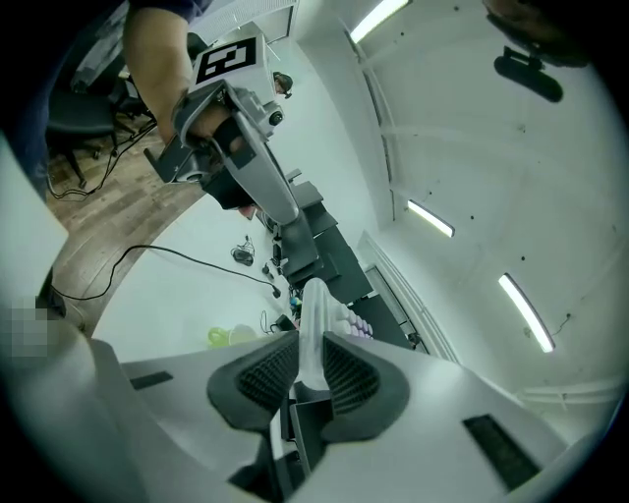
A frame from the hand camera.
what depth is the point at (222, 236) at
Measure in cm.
54

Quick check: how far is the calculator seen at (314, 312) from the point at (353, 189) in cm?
384

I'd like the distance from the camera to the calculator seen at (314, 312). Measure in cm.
12

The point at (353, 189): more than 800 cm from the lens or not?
No.

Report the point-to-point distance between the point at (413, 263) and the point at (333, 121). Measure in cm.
371

